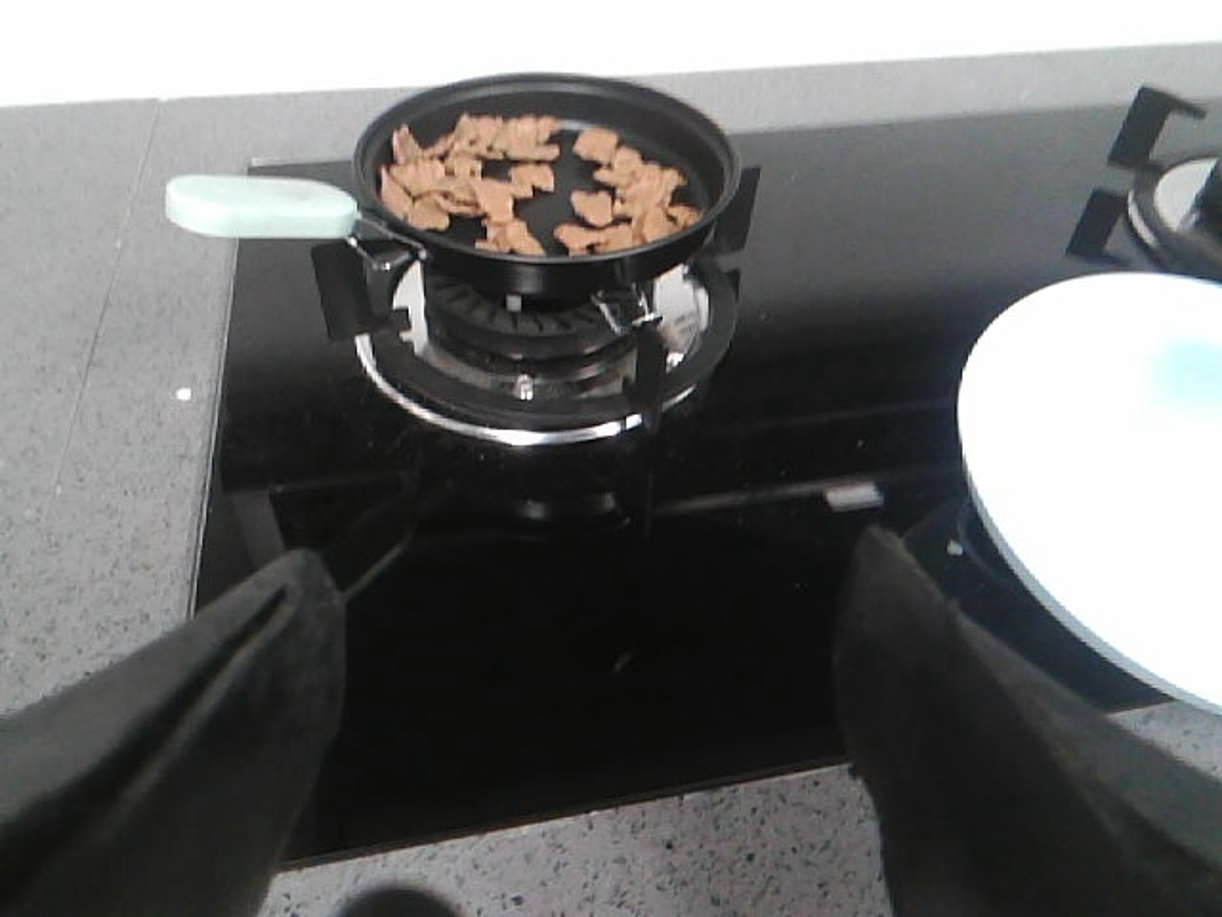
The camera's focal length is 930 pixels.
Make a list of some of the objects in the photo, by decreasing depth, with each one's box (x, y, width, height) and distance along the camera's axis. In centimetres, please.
1. brown meat piece: [573, 126, 46, 38]; 45.5 cm
2. black frying pan: [166, 75, 573, 221]; 44.9 cm
3. brown meat piece: [510, 162, 46, 31]; 43.0 cm
4. brown meat piece: [391, 126, 31, 38]; 42.8 cm
5. brown meat piece: [445, 151, 38, 27]; 42.6 cm
6. brown meat piece: [390, 159, 55, 38]; 41.8 cm
7. brown meat piece: [571, 191, 42, 36]; 41.2 cm
8. brown meat piece: [668, 204, 33, 25]; 41.0 cm
9. brown meat piece: [472, 178, 42, 46]; 40.5 cm
10. brown meat piece: [426, 193, 55, 25]; 40.4 cm
11. brown meat piece: [380, 166, 32, 54]; 40.4 cm
12. brown meat piece: [407, 197, 44, 34]; 40.2 cm
13. brown meat piece: [634, 206, 42, 37]; 40.1 cm
14. brown meat piece: [596, 224, 42, 28]; 39.4 cm
15. brown meat piece: [554, 224, 49, 30]; 39.2 cm
16. brown meat piece: [504, 220, 42, 36]; 38.9 cm
17. white plate: [959, 273, 263, 440]; 36.4 cm
18. black gas stove: [197, 107, 962, 753]; 34.3 cm

